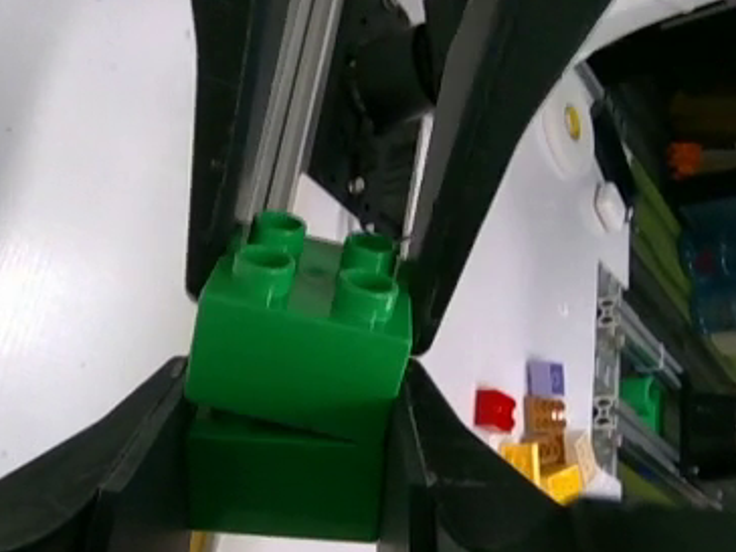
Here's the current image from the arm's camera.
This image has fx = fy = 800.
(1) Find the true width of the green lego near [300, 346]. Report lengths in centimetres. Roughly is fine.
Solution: roughly 3 cm
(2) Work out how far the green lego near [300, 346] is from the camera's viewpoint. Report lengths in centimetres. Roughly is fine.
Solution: Somewhere near 12 cm.
